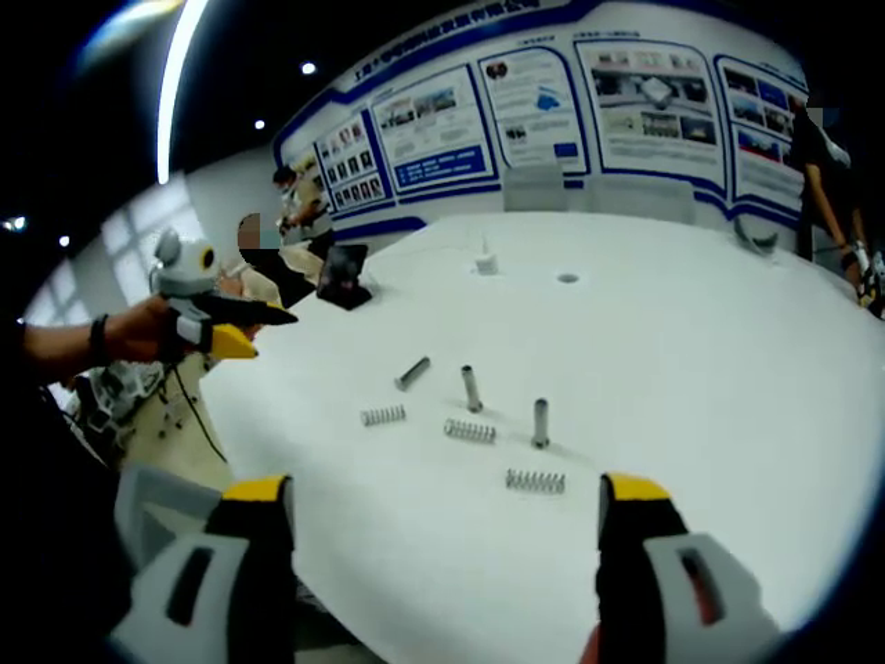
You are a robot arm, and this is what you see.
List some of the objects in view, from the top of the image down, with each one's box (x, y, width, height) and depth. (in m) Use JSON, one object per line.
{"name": "blue white poster", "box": [372, 66, 123, 128], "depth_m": 2.056}
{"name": "blue white poster", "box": [315, 113, 75, 99], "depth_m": 2.865}
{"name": "grey chair", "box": [503, 165, 65, 47], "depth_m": 1.743}
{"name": "grey chair", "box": [585, 174, 111, 51], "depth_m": 0.700}
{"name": "metal bolt", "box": [394, 357, 36, 34], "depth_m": 0.357}
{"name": "metal bolt", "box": [462, 365, 21, 49], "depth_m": 0.303}
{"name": "metal bolt", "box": [532, 398, 17, 50], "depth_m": 0.223}
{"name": "metal spring", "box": [361, 404, 46, 22], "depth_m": 0.330}
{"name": "metal spring", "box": [444, 419, 52, 24], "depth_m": 0.293}
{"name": "metal spring", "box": [505, 469, 61, 25], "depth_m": 0.221}

